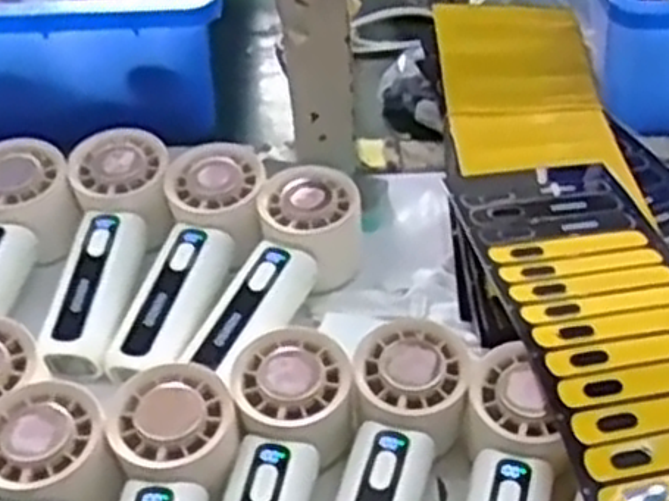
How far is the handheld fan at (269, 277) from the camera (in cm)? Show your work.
Opposite edges: (327, 168), (227, 379)
True size ≈ 13.0 cm
Size in the image = √((327 - 227)² + (379 - 168)²) = 233 px
Focal length ≈ 970 px
Depth = focal length × true size / size in the image = 970 × 13.0 / 233 = 54.1 cm
